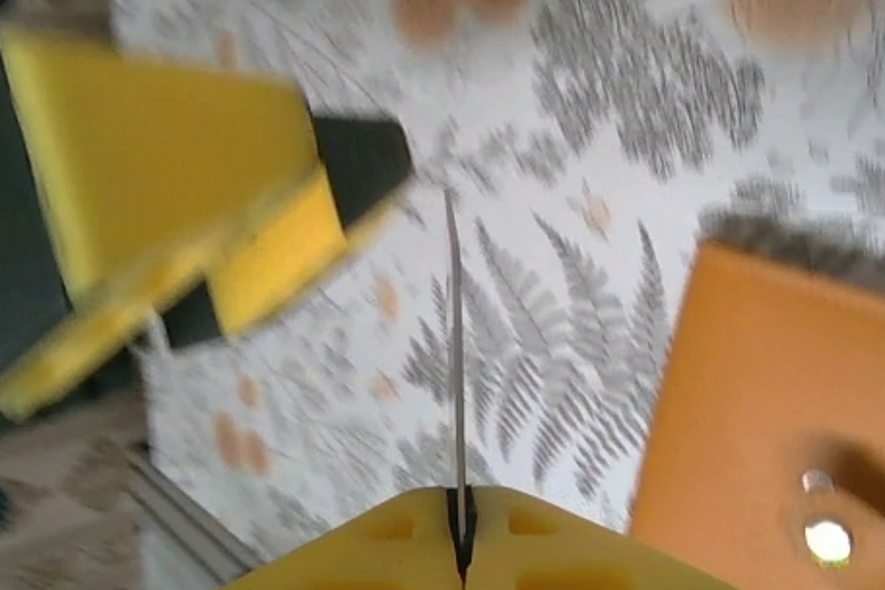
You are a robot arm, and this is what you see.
axial distance tip to the wallet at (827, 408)	0.079 m
the wallet lateral displacement from the fingertips	right: 0.091 m
